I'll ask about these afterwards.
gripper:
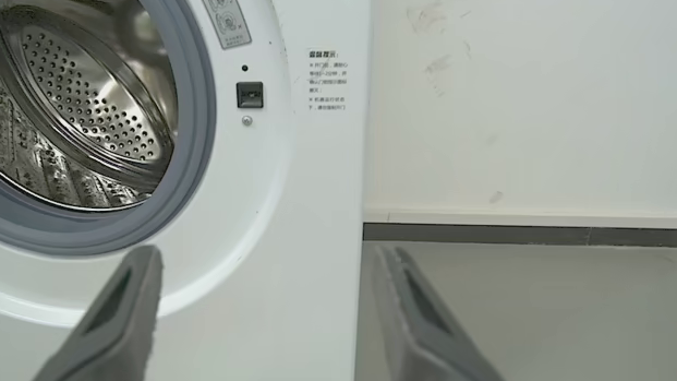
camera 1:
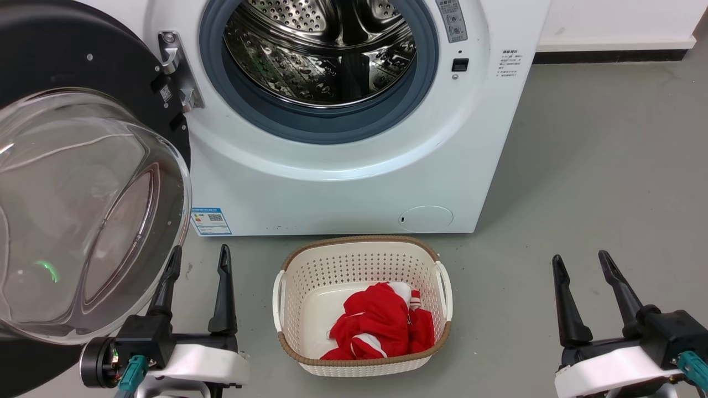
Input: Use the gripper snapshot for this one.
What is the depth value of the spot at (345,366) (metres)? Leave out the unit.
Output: 0.567
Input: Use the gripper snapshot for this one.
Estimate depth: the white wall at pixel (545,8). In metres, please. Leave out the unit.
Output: 0.985
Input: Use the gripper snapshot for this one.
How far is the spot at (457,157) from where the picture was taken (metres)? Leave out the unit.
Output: 1.089
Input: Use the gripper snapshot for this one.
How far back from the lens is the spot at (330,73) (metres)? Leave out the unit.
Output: 0.434
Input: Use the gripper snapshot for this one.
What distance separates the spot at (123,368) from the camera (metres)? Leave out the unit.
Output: 0.083
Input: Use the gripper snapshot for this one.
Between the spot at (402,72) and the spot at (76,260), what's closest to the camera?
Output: spot at (76,260)
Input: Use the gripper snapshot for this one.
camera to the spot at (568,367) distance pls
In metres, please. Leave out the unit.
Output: 0.861
